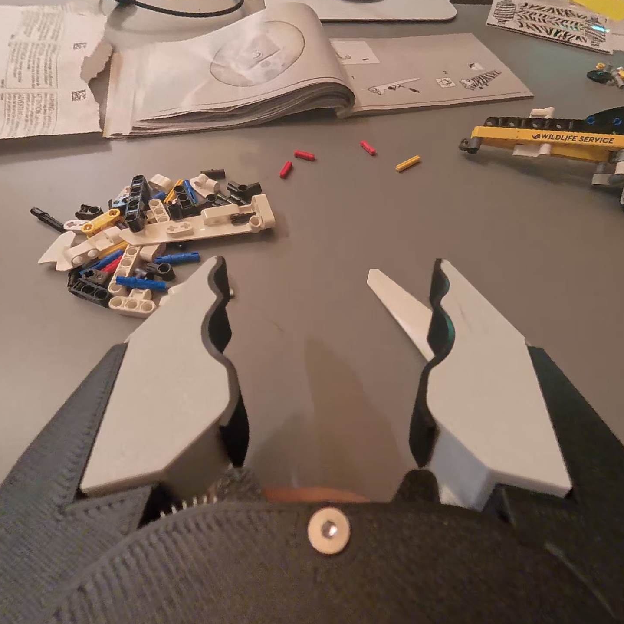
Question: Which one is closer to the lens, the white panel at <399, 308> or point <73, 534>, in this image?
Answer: point <73, 534>

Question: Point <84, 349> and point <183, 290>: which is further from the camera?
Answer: point <84, 349>

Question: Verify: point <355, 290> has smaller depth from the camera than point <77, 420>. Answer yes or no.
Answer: no

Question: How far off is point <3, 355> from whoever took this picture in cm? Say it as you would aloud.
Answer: eighteen centimetres

